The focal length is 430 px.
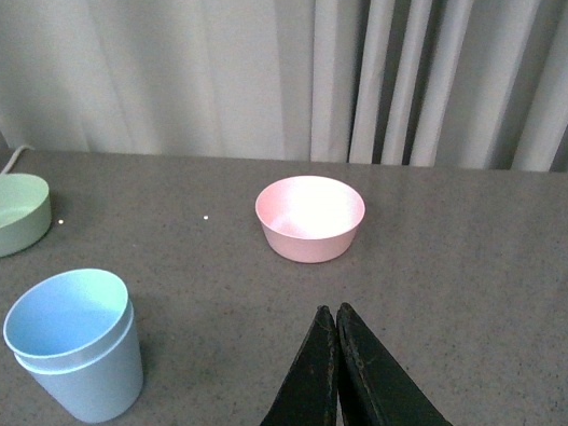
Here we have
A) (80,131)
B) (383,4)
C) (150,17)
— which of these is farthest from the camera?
(80,131)

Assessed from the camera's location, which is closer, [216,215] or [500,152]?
[216,215]

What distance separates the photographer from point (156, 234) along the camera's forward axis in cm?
52.3

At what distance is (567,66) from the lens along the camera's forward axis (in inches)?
21.28

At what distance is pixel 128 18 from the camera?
0.57m

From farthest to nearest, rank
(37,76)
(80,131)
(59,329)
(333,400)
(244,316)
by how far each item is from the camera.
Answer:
(80,131)
(37,76)
(244,316)
(59,329)
(333,400)

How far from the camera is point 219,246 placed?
1.642ft

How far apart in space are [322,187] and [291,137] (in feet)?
0.48

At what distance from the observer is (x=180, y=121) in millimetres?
663

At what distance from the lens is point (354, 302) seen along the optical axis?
16.60 inches

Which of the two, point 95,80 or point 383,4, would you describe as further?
point 95,80

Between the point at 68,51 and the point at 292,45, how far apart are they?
31.5cm

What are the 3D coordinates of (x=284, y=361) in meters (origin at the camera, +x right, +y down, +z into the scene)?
(0.000, 0.127, 0.365)

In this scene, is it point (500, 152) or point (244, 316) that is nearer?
point (244, 316)

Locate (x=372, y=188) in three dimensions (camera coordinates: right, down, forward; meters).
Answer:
(0.126, -0.035, 0.607)

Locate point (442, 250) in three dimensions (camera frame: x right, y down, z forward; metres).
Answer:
(0.183, 0.044, 0.488)

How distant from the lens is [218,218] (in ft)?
1.80

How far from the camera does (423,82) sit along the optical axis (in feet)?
1.91

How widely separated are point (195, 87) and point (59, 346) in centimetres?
41.1

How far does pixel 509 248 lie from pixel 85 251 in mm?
490

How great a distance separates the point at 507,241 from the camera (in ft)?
1.64

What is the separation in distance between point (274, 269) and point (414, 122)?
321 millimetres

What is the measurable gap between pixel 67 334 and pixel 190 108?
402 mm
